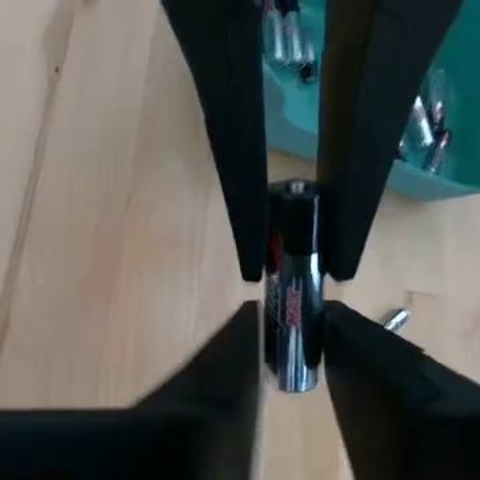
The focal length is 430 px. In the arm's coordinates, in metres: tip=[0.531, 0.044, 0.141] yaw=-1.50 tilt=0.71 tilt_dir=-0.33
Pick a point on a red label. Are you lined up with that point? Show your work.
Red label: at (295, 288)
Going straight down, the gripper lands at: (292, 316)
Error right in the image ≈ -0.007 m
Error up in the image ≈ 0.003 m
Image right, in the arm's axes = (cos(yaw), sin(yaw)) = (cos(-1.50), sin(-1.50)) = (0.071, -0.997)
Image up, in the arm's axes = (-sin(yaw), cos(yaw)) = (0.997, 0.071)
Move = error right * image right + error up * image up = -0.007 * (0.071, -0.997) + 0.003 * (0.997, 0.071) = (0.002, 0.007) m
Goal = tip + move = (0.531, 0.044) + (0.002, 0.007) = (0.533, 0.051) m
Distance to move = sqrt(0.002^2 + 0.007^2) = 0.007 m
Lined up (within 0.02 m)? 0.007 < 0.02, so yes
